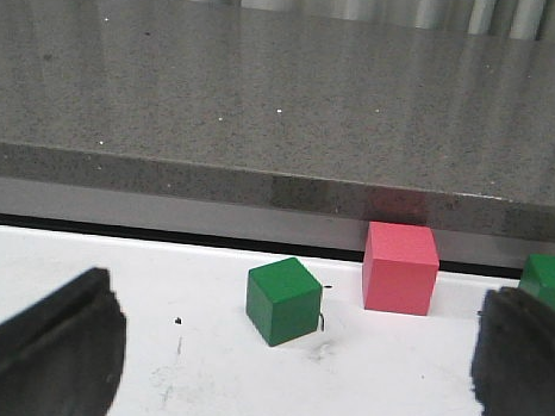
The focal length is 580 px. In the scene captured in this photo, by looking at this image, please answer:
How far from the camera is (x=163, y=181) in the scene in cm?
57.7

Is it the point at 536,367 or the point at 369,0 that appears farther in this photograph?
the point at 369,0

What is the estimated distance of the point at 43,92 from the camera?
674 millimetres

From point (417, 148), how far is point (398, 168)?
5.8 cm

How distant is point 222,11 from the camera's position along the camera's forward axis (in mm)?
1035

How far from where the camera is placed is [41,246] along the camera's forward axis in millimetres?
592

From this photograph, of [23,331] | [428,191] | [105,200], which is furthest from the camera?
[105,200]

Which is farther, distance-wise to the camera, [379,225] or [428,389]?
[379,225]

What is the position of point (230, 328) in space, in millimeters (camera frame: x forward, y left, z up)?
(512, 40, -103)

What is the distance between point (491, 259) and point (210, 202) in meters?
0.288

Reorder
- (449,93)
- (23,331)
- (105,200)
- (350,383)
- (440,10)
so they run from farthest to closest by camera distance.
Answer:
1. (440,10)
2. (449,93)
3. (105,200)
4. (350,383)
5. (23,331)

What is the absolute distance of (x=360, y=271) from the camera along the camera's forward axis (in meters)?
0.589

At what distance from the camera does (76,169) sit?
22.82 inches

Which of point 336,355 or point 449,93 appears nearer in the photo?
point 336,355

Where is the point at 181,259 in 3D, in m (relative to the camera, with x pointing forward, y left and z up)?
(0.588, 0.094, -0.050)

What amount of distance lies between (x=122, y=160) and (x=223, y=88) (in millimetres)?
206

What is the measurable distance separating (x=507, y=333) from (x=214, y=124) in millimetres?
562

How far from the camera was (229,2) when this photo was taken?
43.46 inches

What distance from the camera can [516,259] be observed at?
0.578 metres

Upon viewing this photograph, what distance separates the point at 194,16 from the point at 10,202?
20.48 inches

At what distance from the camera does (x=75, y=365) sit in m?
0.094

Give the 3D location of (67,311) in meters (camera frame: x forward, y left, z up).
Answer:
(0.092, 0.032, -0.016)

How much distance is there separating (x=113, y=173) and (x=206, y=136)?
10.0cm
